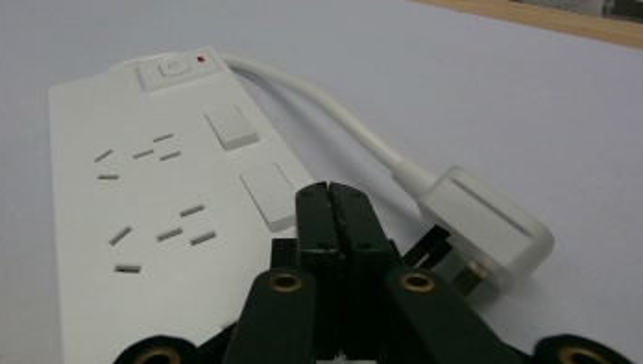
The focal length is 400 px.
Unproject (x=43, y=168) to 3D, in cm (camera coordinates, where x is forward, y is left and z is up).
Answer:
(18.0, 13.1, 0.6)

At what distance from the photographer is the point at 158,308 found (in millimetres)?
103

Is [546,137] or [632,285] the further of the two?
[546,137]

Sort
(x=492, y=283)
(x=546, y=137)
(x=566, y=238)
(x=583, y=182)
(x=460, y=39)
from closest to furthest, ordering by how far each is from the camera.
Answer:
(x=492, y=283) → (x=566, y=238) → (x=583, y=182) → (x=546, y=137) → (x=460, y=39)

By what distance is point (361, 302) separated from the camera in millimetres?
74

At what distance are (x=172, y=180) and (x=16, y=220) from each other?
0.079 metres

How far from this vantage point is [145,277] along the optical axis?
0.358ft

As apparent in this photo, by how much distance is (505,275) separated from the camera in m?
0.112

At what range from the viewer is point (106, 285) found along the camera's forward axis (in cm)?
10.8

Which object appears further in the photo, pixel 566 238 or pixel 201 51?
pixel 201 51

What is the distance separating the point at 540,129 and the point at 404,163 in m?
0.094

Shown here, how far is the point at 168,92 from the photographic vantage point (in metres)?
0.178

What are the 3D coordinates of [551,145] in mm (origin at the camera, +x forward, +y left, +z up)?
(189, -103, 17)

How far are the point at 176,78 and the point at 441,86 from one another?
13.9 centimetres

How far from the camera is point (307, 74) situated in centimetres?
23.8

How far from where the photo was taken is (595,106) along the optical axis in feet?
0.691

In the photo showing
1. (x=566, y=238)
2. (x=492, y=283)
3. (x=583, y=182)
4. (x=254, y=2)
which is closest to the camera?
(x=492, y=283)

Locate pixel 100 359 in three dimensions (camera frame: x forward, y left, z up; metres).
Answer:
(0.092, 0.054, -0.043)

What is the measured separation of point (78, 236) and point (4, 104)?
0.160 metres

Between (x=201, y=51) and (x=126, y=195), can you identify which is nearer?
(x=126, y=195)

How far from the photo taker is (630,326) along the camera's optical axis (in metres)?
0.126

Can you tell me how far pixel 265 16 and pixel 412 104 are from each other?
151 mm
